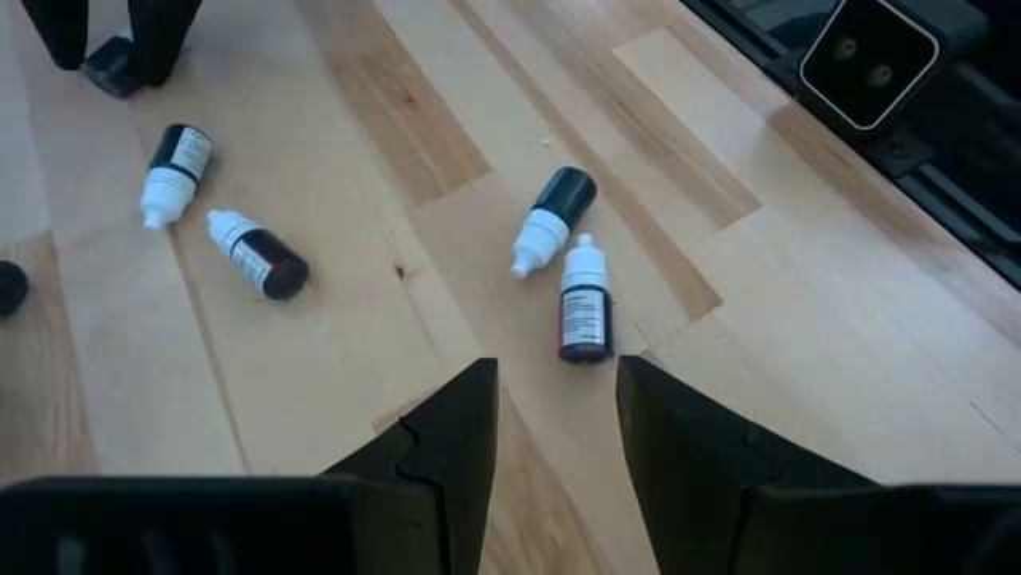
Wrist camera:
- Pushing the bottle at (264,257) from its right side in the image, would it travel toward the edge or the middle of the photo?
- The edge
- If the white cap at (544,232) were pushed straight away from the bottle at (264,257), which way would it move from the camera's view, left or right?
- Right
